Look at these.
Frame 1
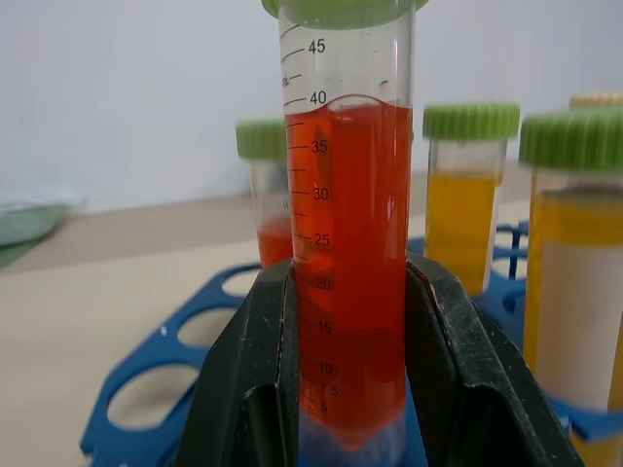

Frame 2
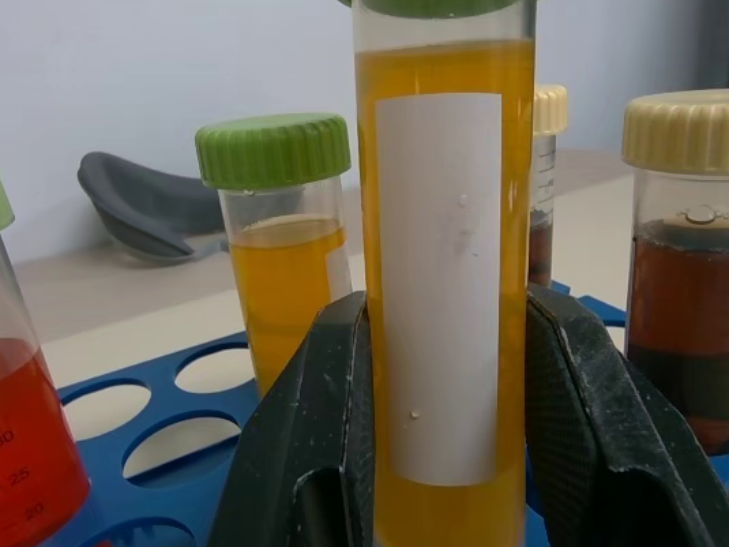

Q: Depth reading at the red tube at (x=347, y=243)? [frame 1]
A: 2.9 in.
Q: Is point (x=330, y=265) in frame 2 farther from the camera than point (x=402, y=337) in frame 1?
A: Yes.
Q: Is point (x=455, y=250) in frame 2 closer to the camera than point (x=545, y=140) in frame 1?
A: Yes.
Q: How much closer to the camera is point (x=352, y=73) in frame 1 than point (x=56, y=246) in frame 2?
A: 15.7 in.
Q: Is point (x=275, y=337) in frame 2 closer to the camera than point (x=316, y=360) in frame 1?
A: No.
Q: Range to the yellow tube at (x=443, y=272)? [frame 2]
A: 2.9 in.
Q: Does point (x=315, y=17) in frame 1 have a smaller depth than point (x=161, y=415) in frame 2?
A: Yes.
